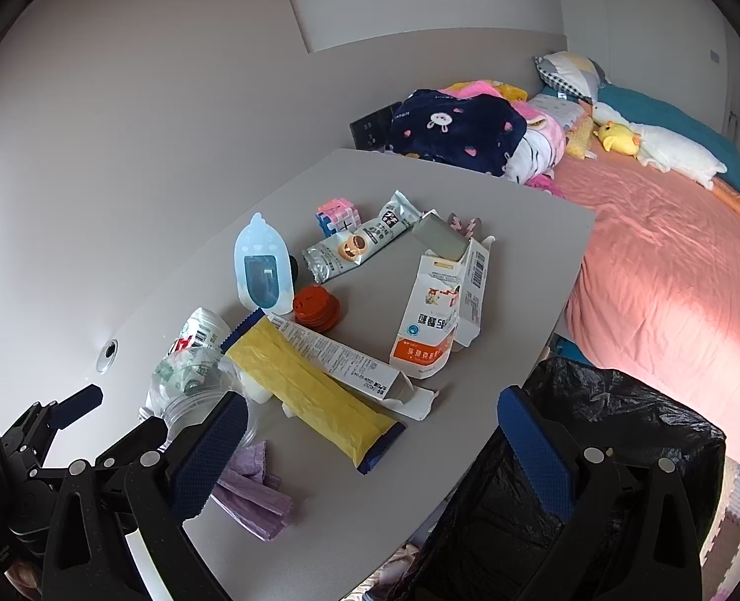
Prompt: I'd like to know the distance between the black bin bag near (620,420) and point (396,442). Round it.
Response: about 11 in

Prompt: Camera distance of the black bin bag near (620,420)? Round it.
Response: about 10 in

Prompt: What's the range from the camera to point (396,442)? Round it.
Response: about 8 in

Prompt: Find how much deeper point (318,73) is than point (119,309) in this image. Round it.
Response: about 3 in

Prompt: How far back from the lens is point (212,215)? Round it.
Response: about 18 in

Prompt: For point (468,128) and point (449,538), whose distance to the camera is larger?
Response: point (468,128)

